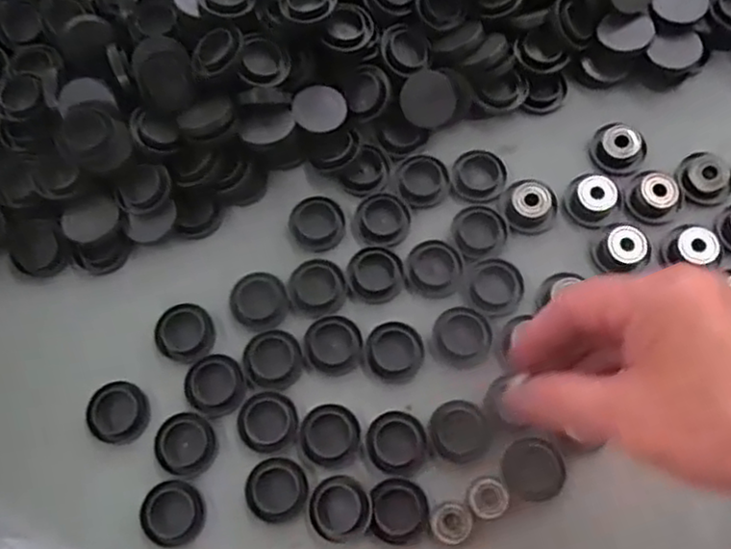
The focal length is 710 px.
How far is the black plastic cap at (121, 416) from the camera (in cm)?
37.9
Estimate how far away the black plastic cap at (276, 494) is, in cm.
36.6
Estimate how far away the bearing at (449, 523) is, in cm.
35.8
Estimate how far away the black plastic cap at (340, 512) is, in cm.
36.0
